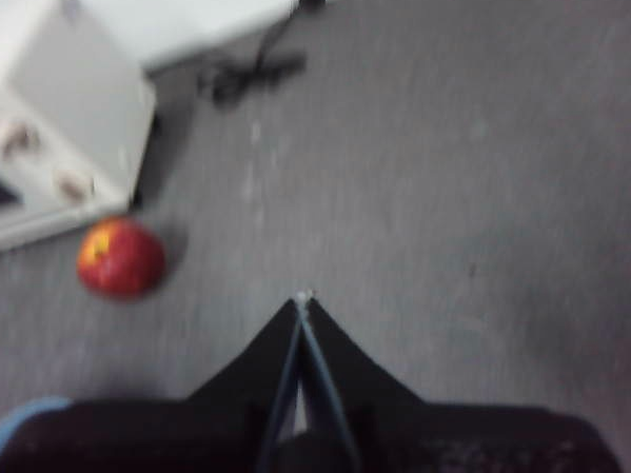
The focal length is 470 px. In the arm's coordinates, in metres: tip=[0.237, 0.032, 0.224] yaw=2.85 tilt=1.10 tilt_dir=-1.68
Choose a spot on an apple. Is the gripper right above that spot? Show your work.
Apple: pixel (120, 256)
Going straight down, the gripper lands: below the picture
Offset right in the picture ≈ -0.225 m
Offset up in the picture ≈ 0.177 m
Picture right, in the arm's axes = (cos(yaw), sin(yaw)) = (cos(2.85), sin(2.85)) = (-0.958, 0.287)
Picture up, in the arm's axes = (-sin(yaw), cos(yaw)) = (-0.287, -0.958)
Move = offset right · picture right + offset up · picture up = -0.225 · (-0.958, 0.287) + 0.177 · (-0.287, -0.958) = (0.165, -0.234) m
Target = tip + move = (0.237, 0.032) + (0.165, -0.234) = (0.402, -0.202) m
Length of the move = √(0.165² + (-0.234)²) = 0.286 m
Lined up (within 0.02 m)? 0.286 ≥ 0.02, so no
